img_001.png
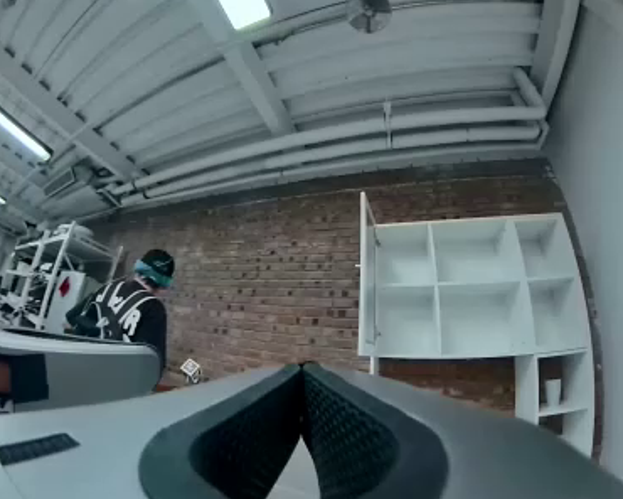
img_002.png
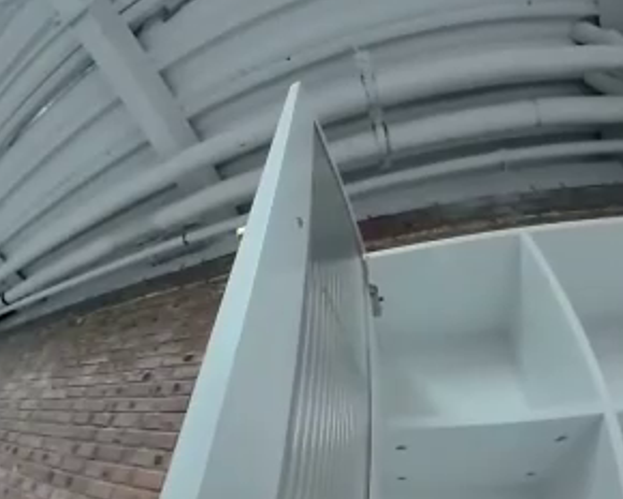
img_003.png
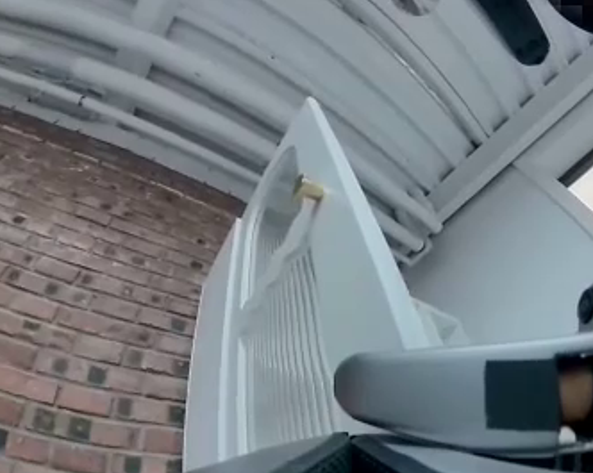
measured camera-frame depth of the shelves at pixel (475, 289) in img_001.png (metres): 1.13
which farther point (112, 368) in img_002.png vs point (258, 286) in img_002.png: point (112, 368) in img_002.png
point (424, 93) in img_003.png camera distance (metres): 1.46
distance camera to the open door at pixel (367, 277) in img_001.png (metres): 0.97
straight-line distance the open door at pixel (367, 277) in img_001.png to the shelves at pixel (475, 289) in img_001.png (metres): 0.61
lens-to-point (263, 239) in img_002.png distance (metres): 0.15
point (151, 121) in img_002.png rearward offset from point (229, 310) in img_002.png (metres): 1.11
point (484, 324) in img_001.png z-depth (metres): 1.18
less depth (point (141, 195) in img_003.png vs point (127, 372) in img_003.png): point (127, 372) in img_003.png
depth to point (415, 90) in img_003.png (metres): 1.45
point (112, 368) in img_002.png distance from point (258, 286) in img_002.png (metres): 1.23
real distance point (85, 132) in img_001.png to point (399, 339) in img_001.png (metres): 3.28
